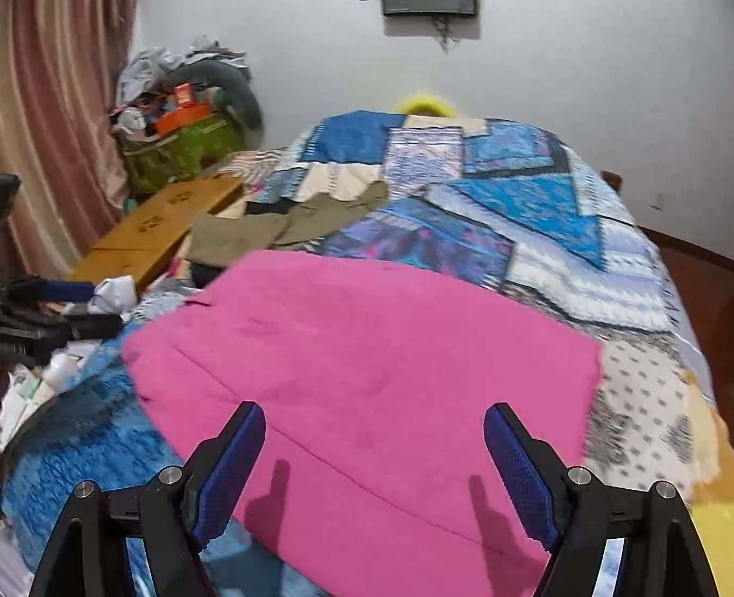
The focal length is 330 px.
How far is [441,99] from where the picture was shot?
4.272 ft

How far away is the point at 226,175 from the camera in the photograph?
3.104 feet

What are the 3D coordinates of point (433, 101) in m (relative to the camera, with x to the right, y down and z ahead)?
(0.298, -0.914, 1.320)

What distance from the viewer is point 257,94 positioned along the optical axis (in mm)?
1482

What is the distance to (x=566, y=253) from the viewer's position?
0.38 metres

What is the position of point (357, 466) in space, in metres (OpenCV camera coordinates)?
(-0.005, 0.078, 0.142)

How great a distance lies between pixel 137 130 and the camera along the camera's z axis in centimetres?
129.5

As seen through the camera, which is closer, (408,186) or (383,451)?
(383,451)

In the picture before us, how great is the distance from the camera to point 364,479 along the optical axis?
136 mm

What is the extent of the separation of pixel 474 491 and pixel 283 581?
94 mm

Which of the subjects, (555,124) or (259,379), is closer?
(259,379)

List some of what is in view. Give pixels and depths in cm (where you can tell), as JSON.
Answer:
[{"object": "green bag", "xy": [184, 150], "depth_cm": 128.9}, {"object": "pink curtain", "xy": [33, 128]}, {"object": "bed", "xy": [625, 300], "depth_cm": 32.4}, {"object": "blue patchwork quilt", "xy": [491, 193], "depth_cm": 42.8}, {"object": "patchwork bedspread", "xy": [571, 268], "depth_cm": 36.3}]

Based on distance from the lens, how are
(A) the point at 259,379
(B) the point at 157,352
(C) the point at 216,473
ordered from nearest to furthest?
(C) the point at 216,473 → (A) the point at 259,379 → (B) the point at 157,352

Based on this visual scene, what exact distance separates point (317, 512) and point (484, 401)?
109 millimetres

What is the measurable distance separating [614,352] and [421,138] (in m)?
0.63

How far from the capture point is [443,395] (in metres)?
0.18

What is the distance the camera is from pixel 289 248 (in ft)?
1.46

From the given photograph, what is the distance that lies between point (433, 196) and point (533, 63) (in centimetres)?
127.8
